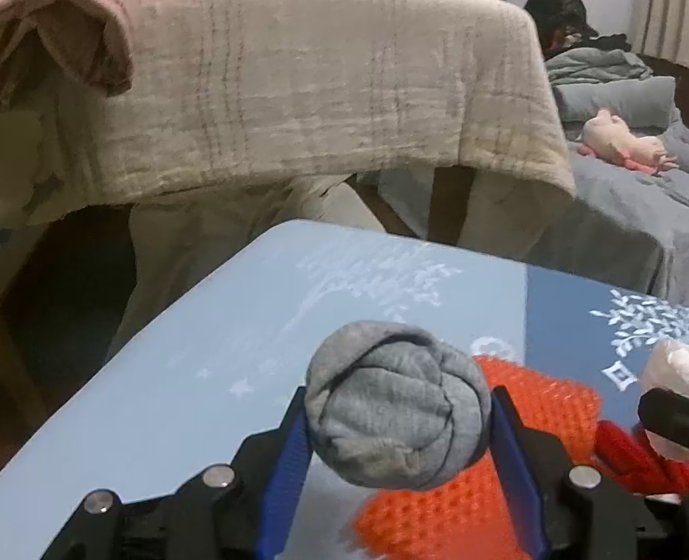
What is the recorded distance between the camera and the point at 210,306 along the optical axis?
0.338m

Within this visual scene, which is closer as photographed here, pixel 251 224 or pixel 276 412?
pixel 276 412

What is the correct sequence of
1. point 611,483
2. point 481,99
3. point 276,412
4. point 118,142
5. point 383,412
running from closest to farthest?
point 611,483
point 383,412
point 276,412
point 118,142
point 481,99

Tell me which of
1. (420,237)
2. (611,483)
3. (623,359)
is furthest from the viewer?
(420,237)

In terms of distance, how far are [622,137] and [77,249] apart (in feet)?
6.131

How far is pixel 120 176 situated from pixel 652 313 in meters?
0.621

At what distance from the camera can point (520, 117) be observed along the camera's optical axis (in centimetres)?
54.5

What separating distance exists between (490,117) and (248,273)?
0.420 m

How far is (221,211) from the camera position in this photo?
5.814 feet

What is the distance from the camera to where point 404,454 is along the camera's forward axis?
94 millimetres

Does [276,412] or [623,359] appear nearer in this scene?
[276,412]

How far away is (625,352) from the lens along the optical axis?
0.937 ft

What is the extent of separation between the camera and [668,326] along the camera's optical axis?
30.8cm

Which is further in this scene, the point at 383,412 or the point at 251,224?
the point at 251,224

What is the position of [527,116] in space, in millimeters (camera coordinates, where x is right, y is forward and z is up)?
(259, 540, 243)

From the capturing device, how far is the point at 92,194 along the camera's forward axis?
1.563 feet

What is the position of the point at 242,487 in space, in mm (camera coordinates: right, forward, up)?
(-22, 76, -41)

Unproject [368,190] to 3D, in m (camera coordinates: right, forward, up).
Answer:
(0.112, 2.003, 0.431)

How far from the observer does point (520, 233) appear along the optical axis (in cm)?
64.4

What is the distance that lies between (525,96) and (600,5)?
3.126 meters

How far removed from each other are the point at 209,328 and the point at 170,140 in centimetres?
28.5

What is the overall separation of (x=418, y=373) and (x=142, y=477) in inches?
7.28

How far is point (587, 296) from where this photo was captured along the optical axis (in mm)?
347
